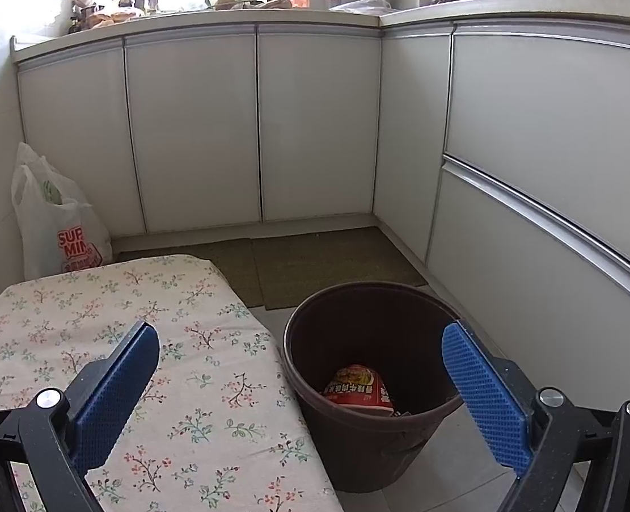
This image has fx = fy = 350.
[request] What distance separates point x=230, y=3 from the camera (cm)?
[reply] 109.6 cm.
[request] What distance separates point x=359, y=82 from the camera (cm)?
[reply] 101.7 cm.
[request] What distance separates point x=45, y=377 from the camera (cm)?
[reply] 36.0 cm.
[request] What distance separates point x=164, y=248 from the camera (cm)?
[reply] 114.6 cm.
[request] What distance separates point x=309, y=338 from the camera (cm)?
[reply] 50.8 cm.
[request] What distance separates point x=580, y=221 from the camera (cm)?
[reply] 43.1 cm.
